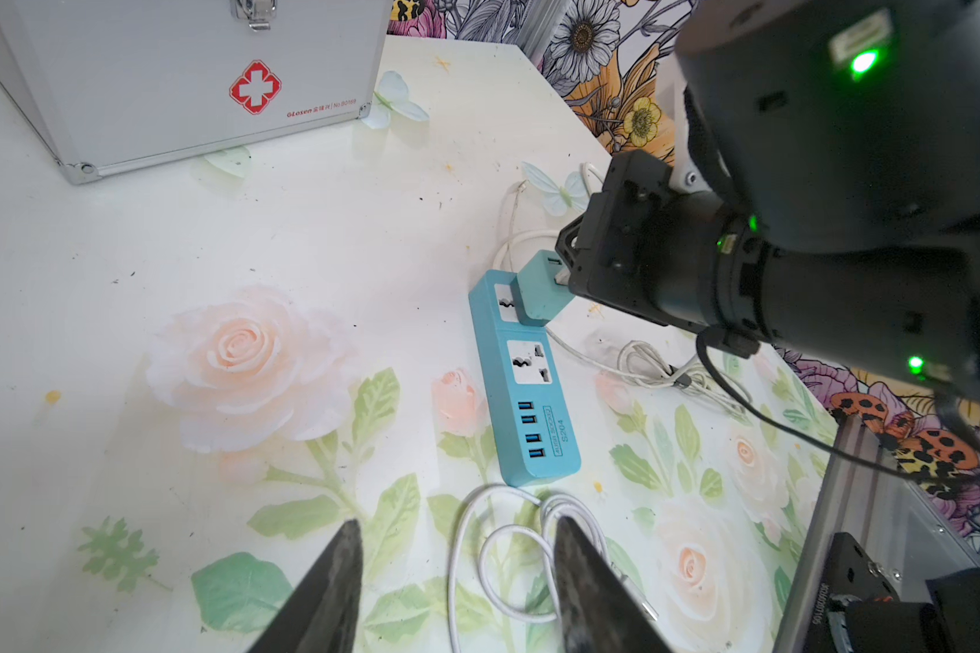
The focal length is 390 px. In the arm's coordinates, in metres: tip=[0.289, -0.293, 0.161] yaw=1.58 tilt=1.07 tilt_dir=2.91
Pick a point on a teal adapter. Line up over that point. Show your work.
Teal adapter: at (538, 284)
Where the gripper would land: (352, 564)
Offset right in the picture ≈ 0.105 m
Offset up in the picture ≈ 0.172 m
Picture right, in the arm's axes = (cos(yaw), sin(yaw)) = (cos(1.58), sin(1.58)) = (-0.009, 1.000)
Picture up, in the arm's axes = (-sin(yaw), cos(yaw)) = (-1.000, -0.009)
Move = offset right × picture right + offset up × picture up = 0.105 × (-0.009, 1.000) + 0.172 × (-1.000, -0.009) = (-0.173, 0.103) m
New position = tip + move = (0.289, -0.293) + (-0.173, 0.103) = (0.116, -0.190) m
Distance to move = √((-0.173)² + 0.103²) = 0.201 m
Lined up before the move (within 0.02 m)? 0.201 ≥ 0.02, so no
